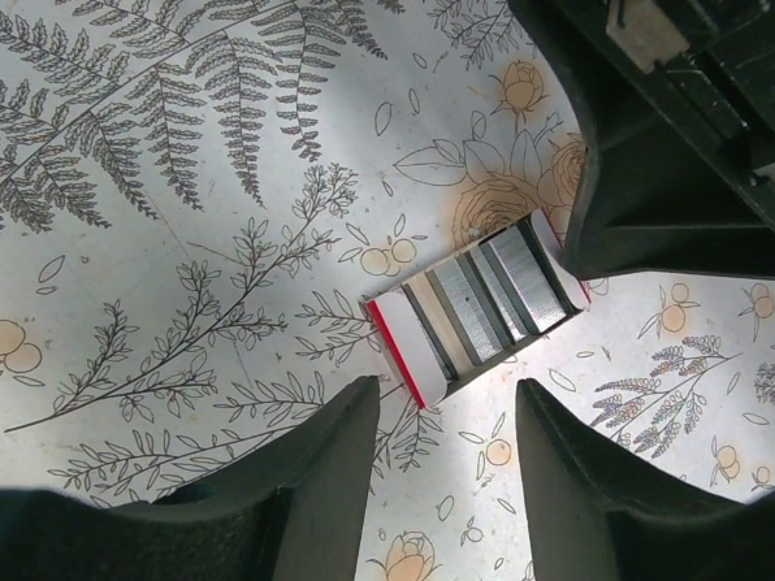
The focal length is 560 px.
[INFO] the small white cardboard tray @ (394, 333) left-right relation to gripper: left
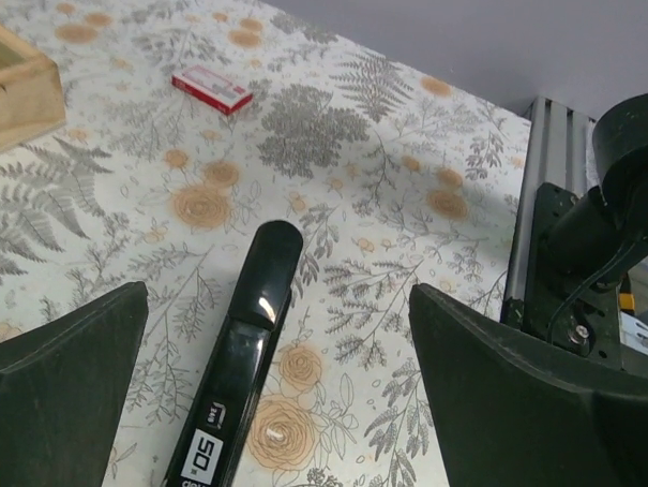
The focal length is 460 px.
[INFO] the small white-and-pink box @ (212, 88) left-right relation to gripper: left
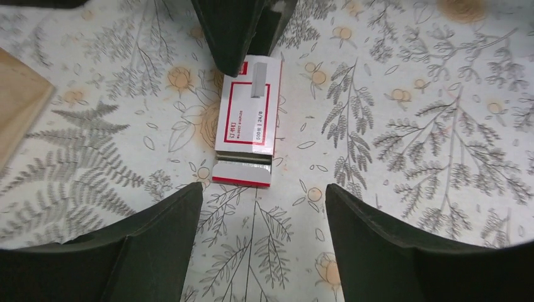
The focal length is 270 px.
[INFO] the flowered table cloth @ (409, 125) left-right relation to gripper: right
